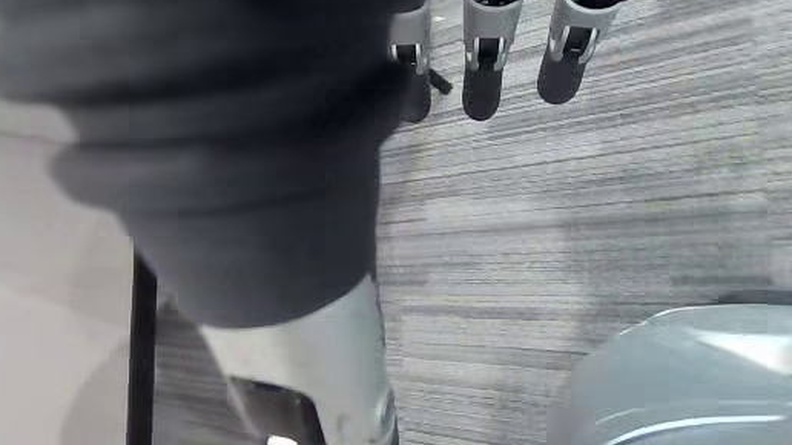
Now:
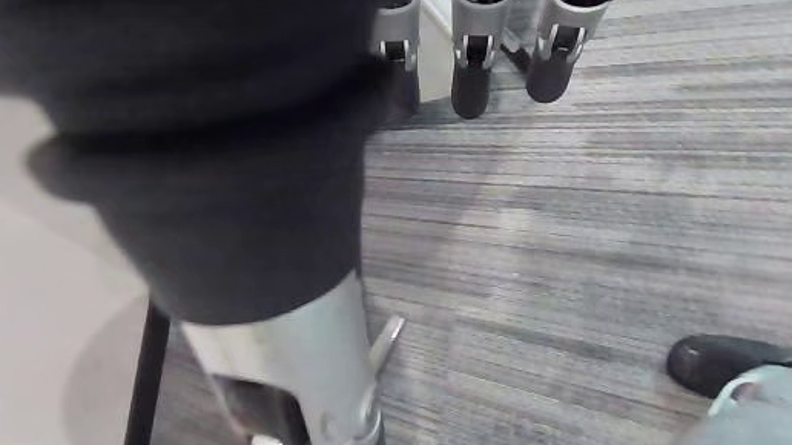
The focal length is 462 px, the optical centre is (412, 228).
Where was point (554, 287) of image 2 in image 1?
[480, 263]
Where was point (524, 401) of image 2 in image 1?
[471, 372]
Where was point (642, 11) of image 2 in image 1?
hidden
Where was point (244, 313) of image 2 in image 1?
on the gripper
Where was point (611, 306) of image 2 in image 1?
[530, 270]
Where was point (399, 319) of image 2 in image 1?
hidden
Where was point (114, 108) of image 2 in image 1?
on the gripper
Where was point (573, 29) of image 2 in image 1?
on the gripper
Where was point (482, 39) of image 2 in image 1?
on the gripper
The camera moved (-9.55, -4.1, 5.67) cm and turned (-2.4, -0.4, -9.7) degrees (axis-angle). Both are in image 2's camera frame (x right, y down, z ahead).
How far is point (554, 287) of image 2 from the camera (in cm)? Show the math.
Match in image 1: (480, 263)
Lens distortion: small
Corrected for the turn = (480, 263) rotated by (2.4, 0.4, 9.7) degrees = (478, 255)
Shift in x = 478 − 554 = -76 px
Pixels from centre = 478 − 412 = 66 px
Depth = (focal length × move right − pixels from centre × move ahead) / shift = (462 × (-9.55) − 66 × 5.67) / (-76) = (-4412.1 − 374.22) / (-76) = -4786.32 / (-76) = 63.0 cm
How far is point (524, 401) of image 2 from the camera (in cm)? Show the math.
Match in image 1: (471, 372)
Lens distortion: small
Corrected for the turn = (471, 372) rotated by (2.4, 0.4, 9.7) degrees = (450, 359)
Shift in x = 450 − 524 = -74 px
Pixels from centre = 450 − 412 = 38 px
Depth = (focal length × move right − pixels from centre × move ahead) / shift = (462 × (-9.55) − 38 × 5.67) / (-74) = (-4412.1 − 215.46) / (-74) = -4627.56 / (-74) = 62.5 cm
